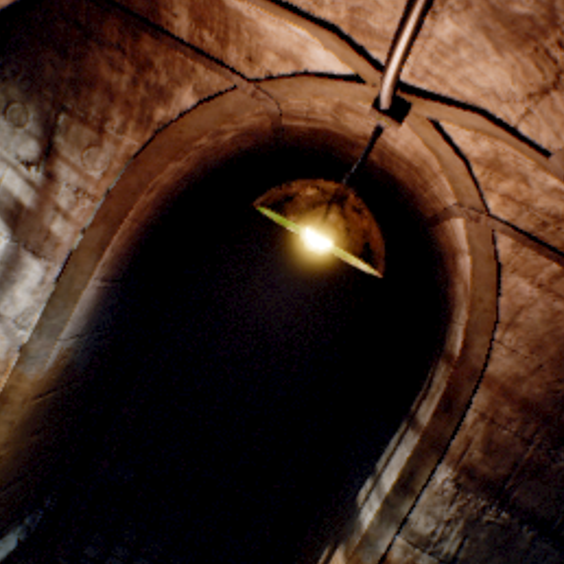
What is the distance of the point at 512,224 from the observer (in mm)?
2659

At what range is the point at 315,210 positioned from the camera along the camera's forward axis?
208 cm

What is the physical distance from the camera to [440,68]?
1.90 metres

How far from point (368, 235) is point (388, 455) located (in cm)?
184

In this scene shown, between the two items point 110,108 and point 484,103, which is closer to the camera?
point 484,103

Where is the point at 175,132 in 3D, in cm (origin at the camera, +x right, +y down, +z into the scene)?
(-45, -62, 302)

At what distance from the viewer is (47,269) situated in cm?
318

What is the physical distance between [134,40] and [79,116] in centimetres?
46

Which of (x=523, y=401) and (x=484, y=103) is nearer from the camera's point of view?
(x=484, y=103)

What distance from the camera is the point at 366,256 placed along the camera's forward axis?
2101 millimetres

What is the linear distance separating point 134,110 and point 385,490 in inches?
81.6

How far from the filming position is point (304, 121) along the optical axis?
309cm

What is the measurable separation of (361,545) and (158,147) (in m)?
2.03

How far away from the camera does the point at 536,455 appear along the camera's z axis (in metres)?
3.09

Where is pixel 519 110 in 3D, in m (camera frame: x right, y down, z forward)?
(0.58, -0.41, 1.74)

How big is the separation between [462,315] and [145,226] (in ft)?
5.46

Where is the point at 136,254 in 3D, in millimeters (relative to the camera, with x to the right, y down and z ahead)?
(-796, -139, 3841)

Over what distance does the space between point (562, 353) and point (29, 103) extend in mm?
2532

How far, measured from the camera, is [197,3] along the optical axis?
2.47m

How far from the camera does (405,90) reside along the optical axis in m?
2.17
